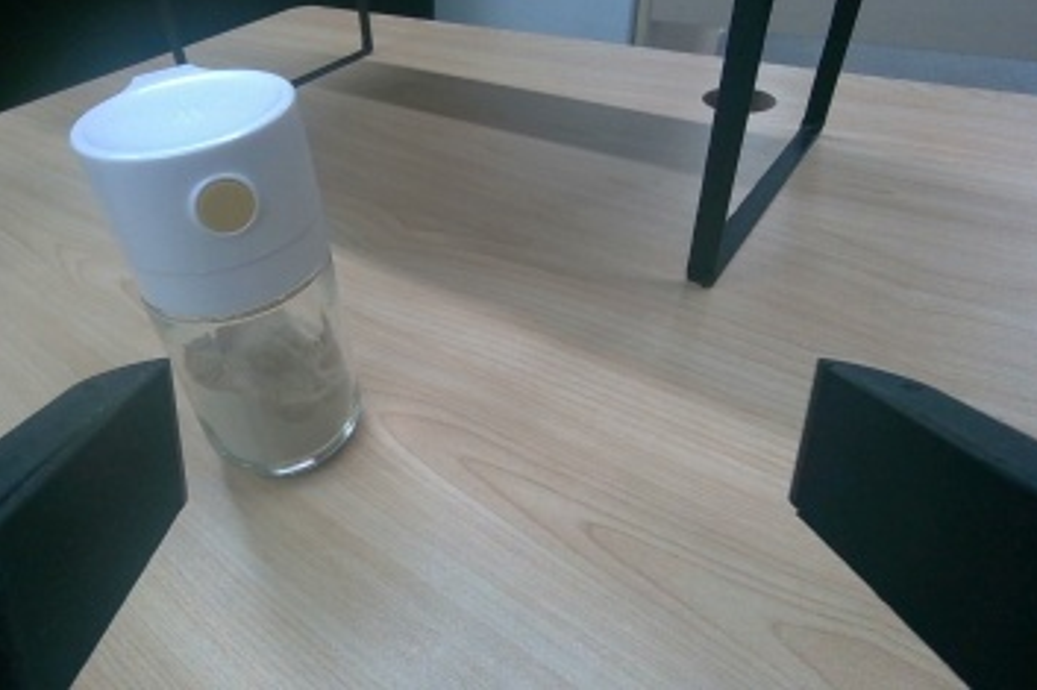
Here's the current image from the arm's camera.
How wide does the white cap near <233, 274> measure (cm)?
Best guess: 6.4 cm.
